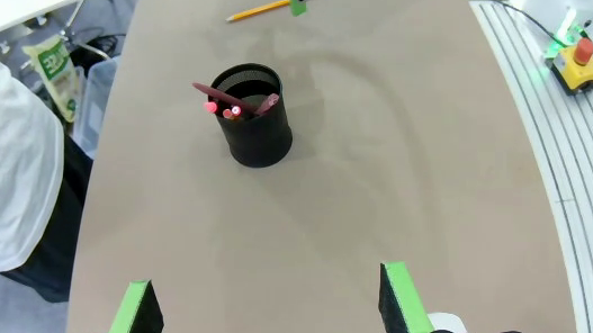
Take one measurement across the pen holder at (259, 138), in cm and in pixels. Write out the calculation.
Physical span ~ 12.5 cm
Opposite edges: (241, 64), (263, 165)
Span in pixels = sqrt((263 - 241)**2 + (165 - 64)**2) = 103 px
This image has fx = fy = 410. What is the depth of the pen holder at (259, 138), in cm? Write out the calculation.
Distance = focal length * physical span / span in pixels = 410 * 12.5 / 103 = 49.8 cm
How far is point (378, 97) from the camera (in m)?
0.527
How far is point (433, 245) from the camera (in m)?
0.419
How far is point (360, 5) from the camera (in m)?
0.621
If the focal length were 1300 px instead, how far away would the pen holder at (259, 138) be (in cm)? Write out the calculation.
Distance = focal length * physical span / span in pixels = 1300 * 12.5 / 103 = 157.8 cm
